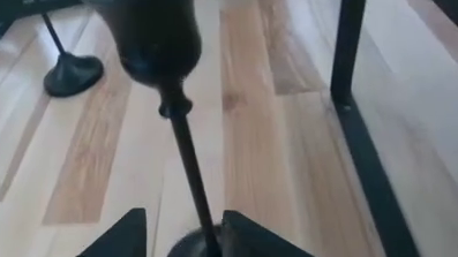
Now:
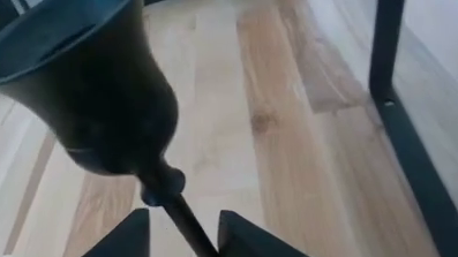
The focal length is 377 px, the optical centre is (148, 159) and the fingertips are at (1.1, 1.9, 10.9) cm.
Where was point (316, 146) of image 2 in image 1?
[275, 124]
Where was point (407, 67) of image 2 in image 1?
[360, 63]
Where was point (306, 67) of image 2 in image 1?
[275, 56]
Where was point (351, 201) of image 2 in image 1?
[298, 169]
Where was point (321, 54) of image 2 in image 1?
[289, 45]
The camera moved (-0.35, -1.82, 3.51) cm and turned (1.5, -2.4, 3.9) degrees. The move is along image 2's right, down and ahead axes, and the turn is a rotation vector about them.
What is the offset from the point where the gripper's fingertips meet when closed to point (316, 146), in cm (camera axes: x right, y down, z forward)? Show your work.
Same point in image 1: (275, 124)
Lens distortion: small
Corrected for the turn = (275, 124) rotated by (-1.5, 2.4, -3.9) degrees = (290, 124)
Shift in x = 290 - 316 = -26 px
Pixels from centre = 290 - 148 = 142 px
Depth = (focal length * move right - pixels from centre * move ahead) / shift = (377 * (-0.35) - 142 * 3.51) / (-26) = (-131.95 - 498.42) / (-26) = -630.37 / (-26) = 24.2 cm
Right of the camera = (x - centre x) * depth / focal length = (316 - 148) * 24.2 / 377 = 10.8 cm
Down from the camera = (y - centre y) * depth / focal length = (146 - 159) * 24.2 / 377 = -0.8 cm
From the fingertips = (right, down, depth) - fingertips = (10.8, -0.8, 24.2) - (1.1, 1.9, 10.9) = (9.7, -2.7, 13.3) cm
Would the fingertips close on that exact spot? no
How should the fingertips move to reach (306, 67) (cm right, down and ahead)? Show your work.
Same point in image 1: (275, 56)
Lens distortion: small
Corrected for the turn = (275, 56) rotated by (-1.5, 2.4, -3.9) degrees = (285, 56)
Shift in x = 285 - 306 = -21 px
Pixels from centre = 285 - 148 = 137 px
Depth = (focal length * move right - pixels from centre * move ahead) / shift = (377 * (-0.35) - 137 * 3.51) / (-21) = (-131.95 - 480.87) / (-21) = -612.82 / (-21) = 29.2 cm
Right of the camera = (x - centre x) * depth / focal length = (306 - 148) * 29.2 / 377 = 12.2 cm
Down from the camera = (y - centre y) * depth / focal length = (67 - 159) * 29.2 / 377 = -7.1 cm
From the fingertips = (right, down, depth) - fingertips = (12.2, -7.1, 29.2) - (1.1, 1.9, 10.9) = (11.1, -9.0, 18.3) cm
Would the fingertips close on that exact spot? no
